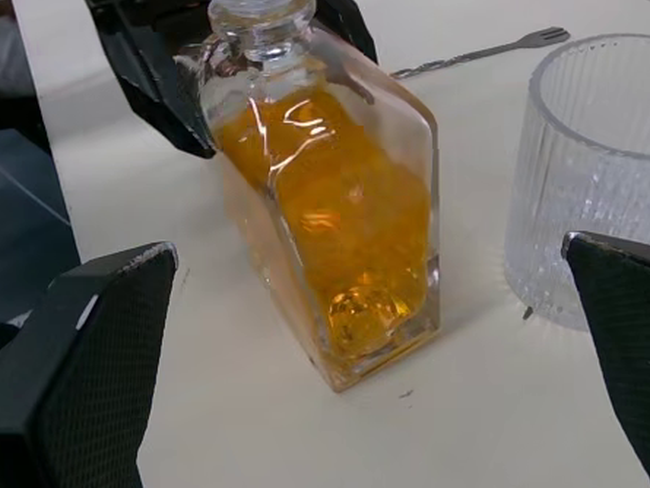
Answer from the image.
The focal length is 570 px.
<question>Give me the depth of the spot at 303,165.</question>
<answer>~156 mm</answer>
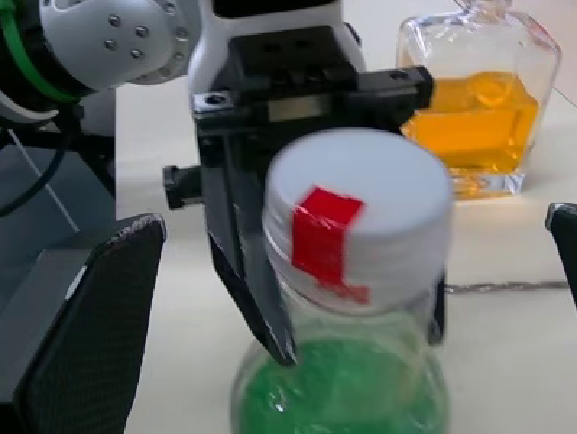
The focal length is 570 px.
<question>Give me the depth of the spot at 263,307.</question>
<answer>~147 mm</answer>
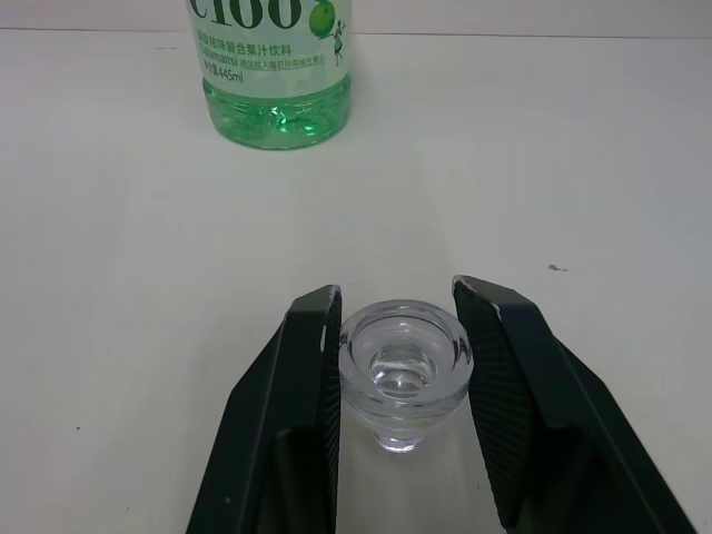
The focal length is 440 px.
<question>Give me the depth of the spot at 344,144.</question>
<answer>~188 mm</answer>
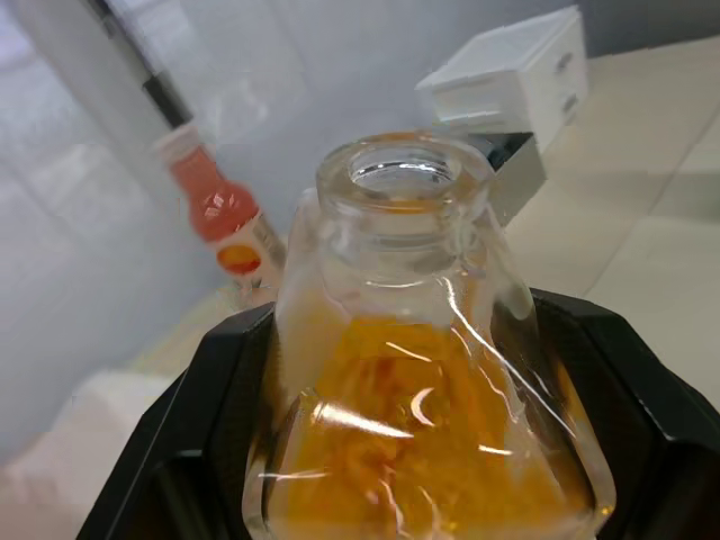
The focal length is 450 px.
<question>Give me the depth of the spot at 228,491.</question>
<answer>~65 mm</answer>
